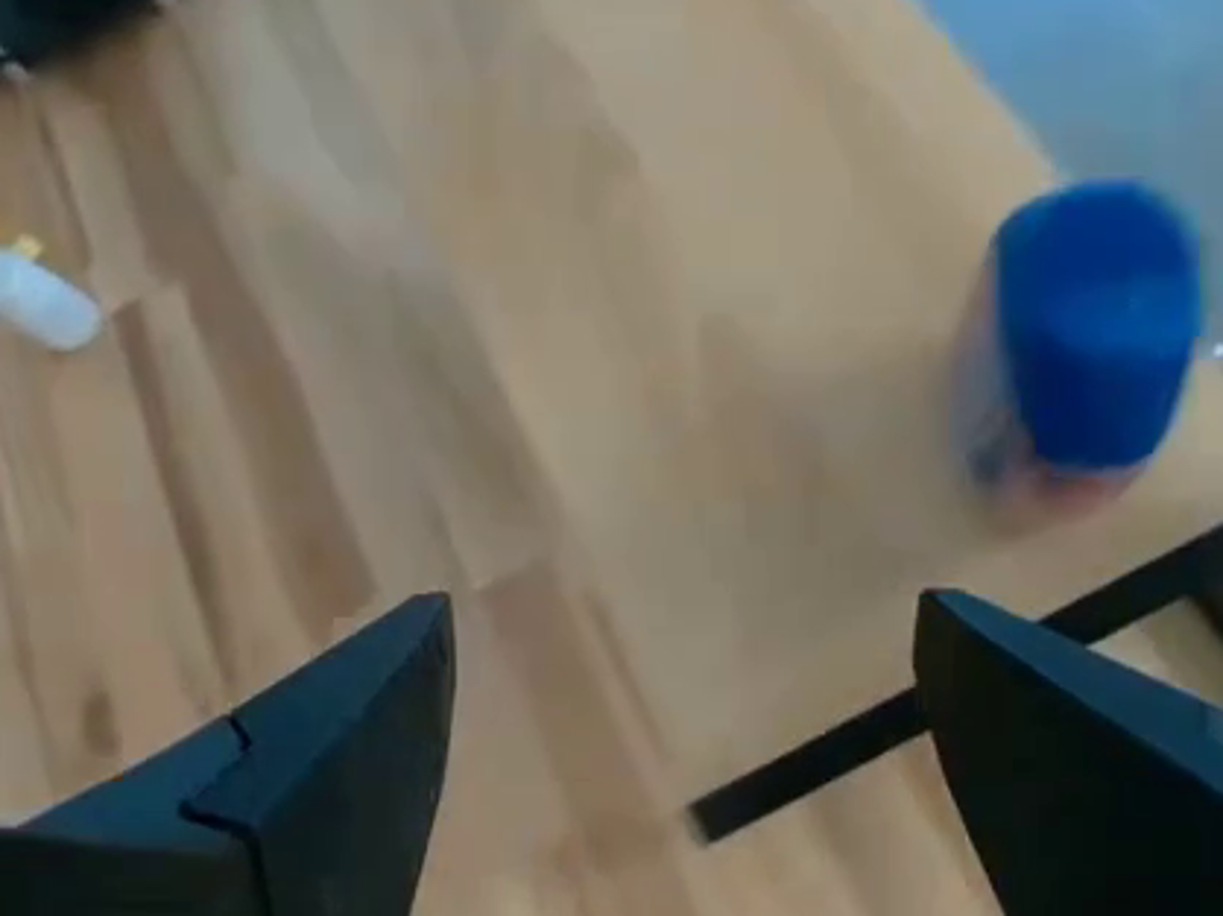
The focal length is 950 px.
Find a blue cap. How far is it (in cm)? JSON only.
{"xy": [1095, 247], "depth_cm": 20.5}
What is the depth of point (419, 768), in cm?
9.1
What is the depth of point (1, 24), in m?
0.590
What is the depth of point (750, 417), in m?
0.301
